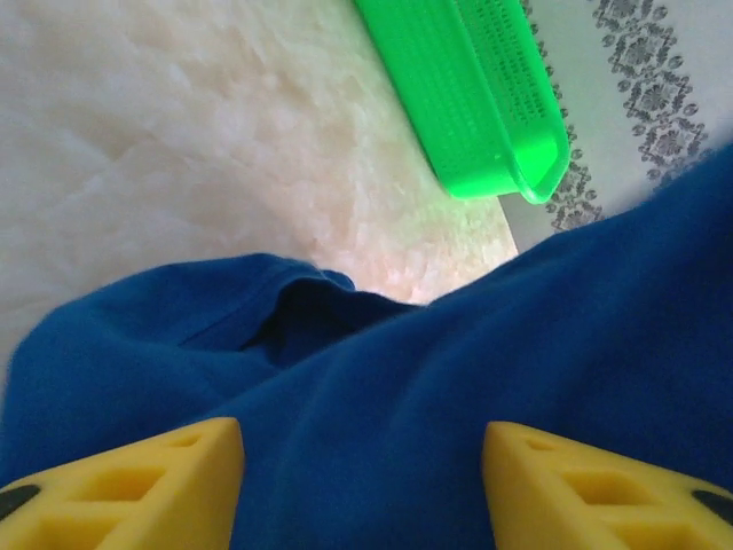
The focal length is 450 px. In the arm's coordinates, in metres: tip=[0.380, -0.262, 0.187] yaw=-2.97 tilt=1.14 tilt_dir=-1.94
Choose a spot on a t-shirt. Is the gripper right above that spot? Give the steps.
T-shirt: pixel (362, 395)
Going straight down, the gripper lands at: (78, 462)
Gap right in the picture: about 0.018 m
Gap up in the picture: about 0.014 m
Picture right, in the arm's axes = (cos(yaw), sin(yaw)) = (cos(-2.97), sin(-2.97)) = (-0.985, -0.171)
Picture up, in the arm's axes = (-sin(yaw), cos(yaw)) = (0.171, -0.985)
Move = gap right * picture right + gap up * picture up = 0.018 * (-0.985, -0.171) + 0.014 * (0.171, -0.985) = (-0.015, -0.017) m
New position = tip + move = (0.380, -0.262) + (-0.015, -0.017) = (0.365, -0.279) m
Length of the move = sqrt((-0.015)^2 + (-0.017)^2) = 0.023 m
Lined up (within 0.02 m)? 0.023 >= 0.02, so no
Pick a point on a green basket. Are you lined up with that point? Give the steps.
Green basket: pixel (462, 60)
Going straight down, the gripper lands at: (78, 462)
Gap right in the picture: about 0.197 m
Gap up in the picture: about 0.342 m
Picture right, in the arm's axes = (cos(yaw), sin(yaw)) = (cos(-2.97), sin(-2.97)) = (-0.985, -0.171)
Picture up, in the arm's axes = (-sin(yaw), cos(yaw)) = (0.171, -0.985)
Move = gap right * picture right + gap up * picture up = 0.197 * (-0.985, -0.171) + 0.342 * (0.171, -0.985) = (-0.136, -0.371) m
New position = tip + move = (0.380, -0.262) + (-0.136, -0.371) = (0.244, -0.633) m
Length of the move = sqrt((-0.136)^2 + (-0.371)^2) = 0.395 m
Lined up (within 0.02 m)? 0.395 >= 0.02, so no
